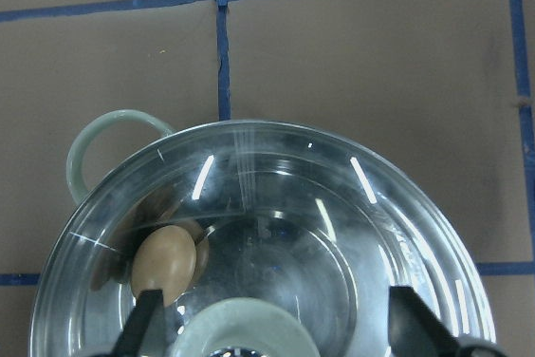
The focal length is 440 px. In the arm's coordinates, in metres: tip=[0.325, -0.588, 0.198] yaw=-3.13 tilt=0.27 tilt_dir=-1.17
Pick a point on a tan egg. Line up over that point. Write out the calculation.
Tan egg: at (166, 257)
Where the gripper would land: (282, 254)
Error right in the picture ≈ -0.077 m
Error up in the picture ≈ 0.002 m
Picture right, in the arm's axes = (cos(yaw), sin(yaw)) = (cos(-3.13), sin(-3.13)) = (-1.000, -0.012)
Picture up, in the arm's axes = (-sin(yaw), cos(yaw)) = (0.012, -1.000)
Move = error right × picture right + error up × picture up = -0.077 × (-1.000, -0.012) + 0.002 × (0.012, -1.000) = (0.077, -0.001) m
Target = tip + move = (0.325, -0.588) + (0.077, -0.001) = (0.402, -0.589) m
Distance to move = √(0.077² + (-0.001)²) = 0.077 m
Lined up before the move (within 0.02 m)? 0.077 ≥ 0.02, so no
